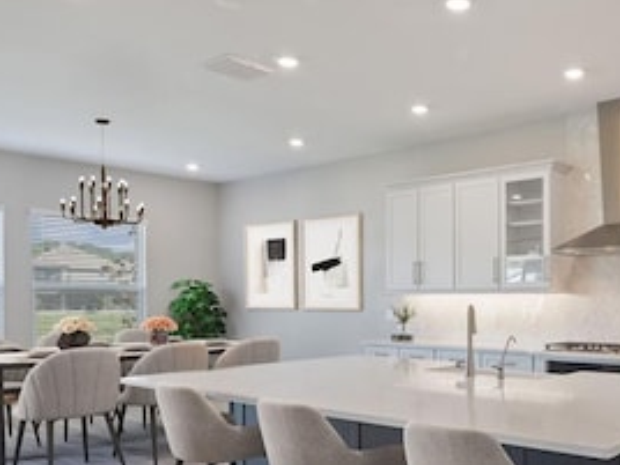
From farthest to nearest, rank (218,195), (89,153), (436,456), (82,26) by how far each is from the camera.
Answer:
(218,195), (89,153), (82,26), (436,456)

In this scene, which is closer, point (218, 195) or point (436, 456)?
point (436, 456)

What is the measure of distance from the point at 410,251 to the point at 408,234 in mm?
162

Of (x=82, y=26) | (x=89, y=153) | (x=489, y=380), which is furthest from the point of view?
(x=89, y=153)

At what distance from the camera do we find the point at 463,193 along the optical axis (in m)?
5.93

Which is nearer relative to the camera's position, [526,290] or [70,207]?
[526,290]

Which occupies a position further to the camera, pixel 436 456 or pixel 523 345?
pixel 523 345

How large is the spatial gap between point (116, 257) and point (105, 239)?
0.27 meters

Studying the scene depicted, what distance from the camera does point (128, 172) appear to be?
29.2 ft

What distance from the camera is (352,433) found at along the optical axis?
2871mm

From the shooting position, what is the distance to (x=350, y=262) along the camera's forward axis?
24.7 ft

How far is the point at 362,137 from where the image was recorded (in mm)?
6734

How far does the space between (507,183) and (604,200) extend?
89cm

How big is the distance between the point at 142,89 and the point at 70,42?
90 centimetres

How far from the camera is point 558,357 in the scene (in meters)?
4.63

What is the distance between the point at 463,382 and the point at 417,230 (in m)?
3.61

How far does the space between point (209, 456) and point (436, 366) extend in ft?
4.22

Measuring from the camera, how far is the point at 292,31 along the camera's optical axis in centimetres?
421

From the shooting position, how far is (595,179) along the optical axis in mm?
5219

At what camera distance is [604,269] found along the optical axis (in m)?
5.13

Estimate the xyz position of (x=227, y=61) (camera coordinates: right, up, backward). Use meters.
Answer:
(-0.47, 1.09, -4.77)

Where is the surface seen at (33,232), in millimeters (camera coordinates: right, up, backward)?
(-2870, -79, -8171)

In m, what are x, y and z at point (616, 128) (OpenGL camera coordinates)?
(2.42, 0.84, -4.94)
